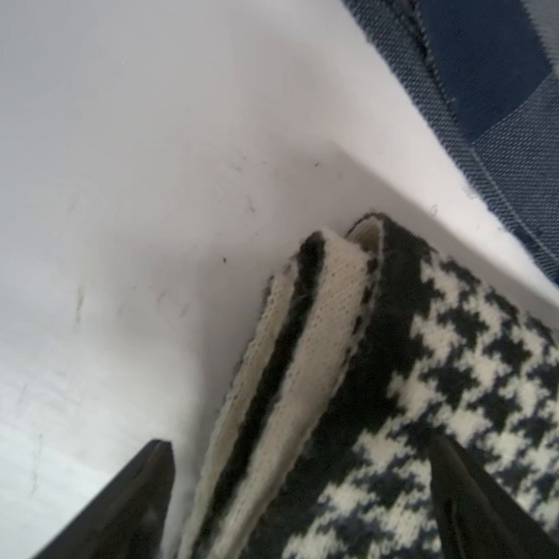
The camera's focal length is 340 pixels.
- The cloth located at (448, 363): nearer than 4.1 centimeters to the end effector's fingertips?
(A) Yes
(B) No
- (B)
